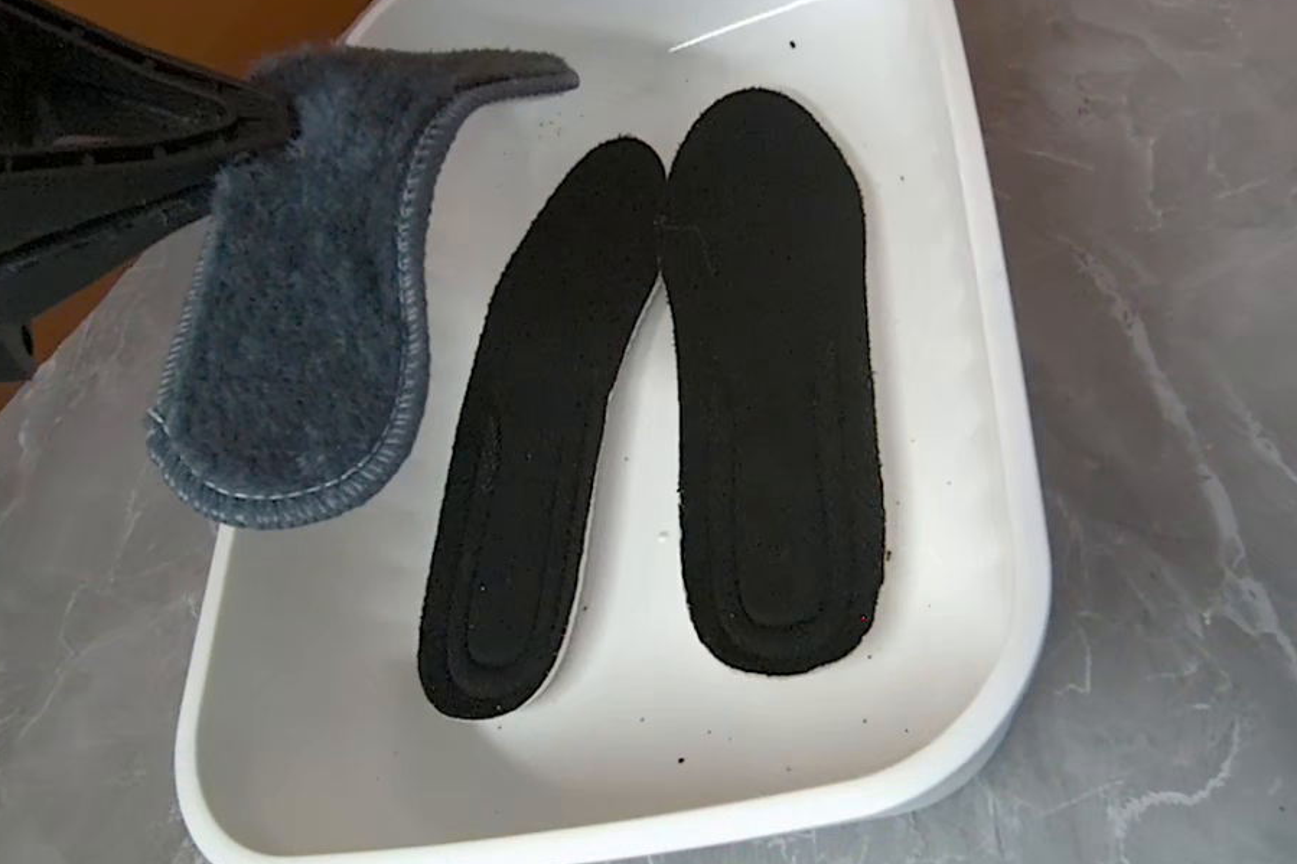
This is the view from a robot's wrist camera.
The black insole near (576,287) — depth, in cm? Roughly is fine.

38 cm.

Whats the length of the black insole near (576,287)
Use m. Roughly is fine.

0.23 m.

